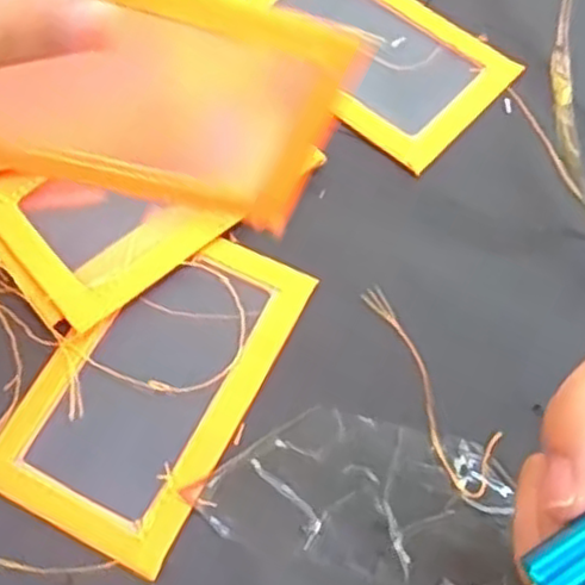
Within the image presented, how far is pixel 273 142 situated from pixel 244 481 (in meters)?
0.100

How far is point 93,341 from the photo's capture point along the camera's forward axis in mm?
259

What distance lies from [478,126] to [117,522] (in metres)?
0.183

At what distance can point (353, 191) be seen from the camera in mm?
284

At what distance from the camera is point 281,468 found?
0.796 ft

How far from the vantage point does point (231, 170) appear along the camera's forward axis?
22.8 cm

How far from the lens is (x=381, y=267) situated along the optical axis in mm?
272

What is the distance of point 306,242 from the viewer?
27.4 centimetres

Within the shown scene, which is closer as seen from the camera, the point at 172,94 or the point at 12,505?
the point at 172,94

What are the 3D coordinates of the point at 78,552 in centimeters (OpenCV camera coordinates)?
(-6.2, 7.5, 23.4)

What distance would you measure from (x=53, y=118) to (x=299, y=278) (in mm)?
98

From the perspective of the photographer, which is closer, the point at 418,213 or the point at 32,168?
the point at 32,168

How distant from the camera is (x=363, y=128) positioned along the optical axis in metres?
0.293

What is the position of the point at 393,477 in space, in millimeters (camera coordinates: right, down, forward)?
(30, 54, 239)

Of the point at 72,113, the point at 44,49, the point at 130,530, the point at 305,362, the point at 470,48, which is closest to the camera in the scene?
the point at 44,49

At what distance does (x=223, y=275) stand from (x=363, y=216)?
2.12 inches

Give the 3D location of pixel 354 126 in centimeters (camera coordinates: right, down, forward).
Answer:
(2.2, -6.0, 29.2)

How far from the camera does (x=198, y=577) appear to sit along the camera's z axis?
23.1cm

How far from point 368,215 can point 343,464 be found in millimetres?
87

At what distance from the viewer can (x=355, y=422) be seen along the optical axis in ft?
0.809

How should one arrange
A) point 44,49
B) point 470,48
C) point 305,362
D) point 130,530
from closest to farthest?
point 44,49
point 130,530
point 305,362
point 470,48

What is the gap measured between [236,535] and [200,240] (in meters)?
0.095
